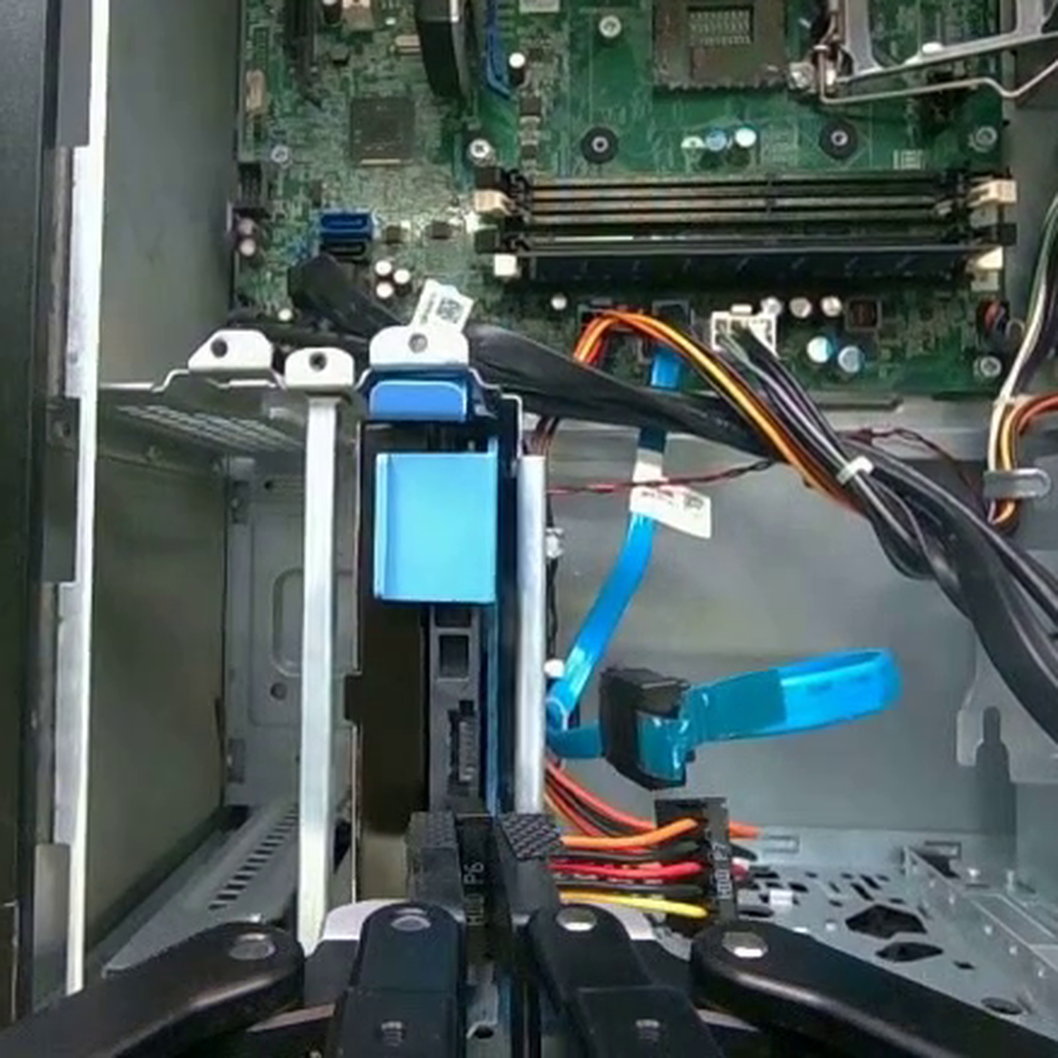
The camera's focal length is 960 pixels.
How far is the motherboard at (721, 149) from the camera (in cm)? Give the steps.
Real size ≈ 24.2 cm
Edge pixels: (240, 149), (1003, 149)
Size in pixels = 1003 − 240 = 763 px
Distance from the camera = focal length × real size ÷ size in pixels = 960 × 24.2 ÷ 763 = 30.4 cm
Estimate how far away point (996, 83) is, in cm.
28.5
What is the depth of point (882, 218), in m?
0.290
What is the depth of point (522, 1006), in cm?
11.3
